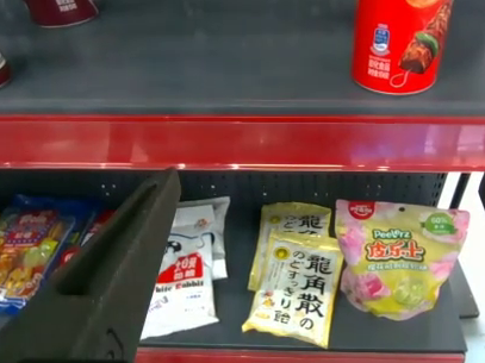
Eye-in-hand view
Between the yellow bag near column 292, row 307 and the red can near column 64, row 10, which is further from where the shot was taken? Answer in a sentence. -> Between the red can near column 64, row 10 and the yellow bag near column 292, row 307, the object deeper in the scene is the yellow bag.
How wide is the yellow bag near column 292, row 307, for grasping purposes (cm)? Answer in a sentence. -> A gripper closing on the yellow bag near column 292, row 307 needs an opening of about 11.7 centimeters.
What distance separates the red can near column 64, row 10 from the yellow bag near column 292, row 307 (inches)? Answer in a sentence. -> As the crow flies, the red can near column 64, row 10 to the yellow bag near column 292, row 307 is 18.8 inches.
